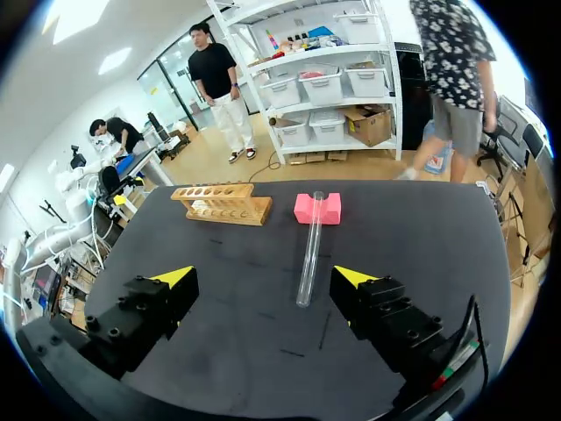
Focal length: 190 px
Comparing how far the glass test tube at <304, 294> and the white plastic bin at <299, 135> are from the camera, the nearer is the glass test tube.
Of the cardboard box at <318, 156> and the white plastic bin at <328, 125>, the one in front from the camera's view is the white plastic bin.
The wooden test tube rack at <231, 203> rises 3 in from the tabletop.
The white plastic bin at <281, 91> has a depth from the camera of 50 in.
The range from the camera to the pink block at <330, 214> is 12 in.
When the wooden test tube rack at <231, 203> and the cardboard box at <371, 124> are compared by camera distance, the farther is the cardboard box.
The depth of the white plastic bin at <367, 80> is 37 in.
